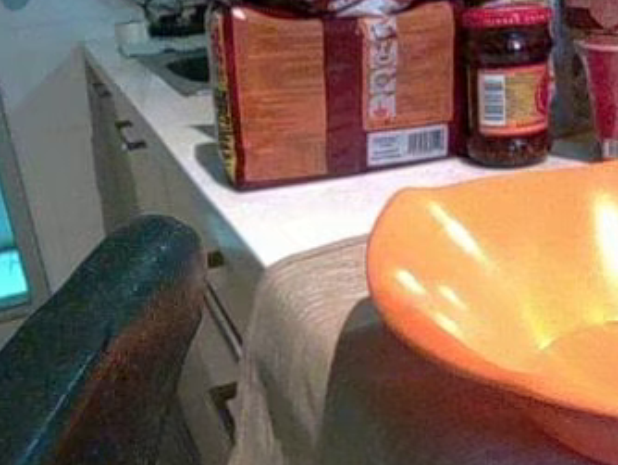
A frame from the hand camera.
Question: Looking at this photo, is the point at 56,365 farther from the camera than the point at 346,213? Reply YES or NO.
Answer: NO

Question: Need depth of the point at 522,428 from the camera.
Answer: 23.3 cm

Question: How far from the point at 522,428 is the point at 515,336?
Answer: 3.6 cm

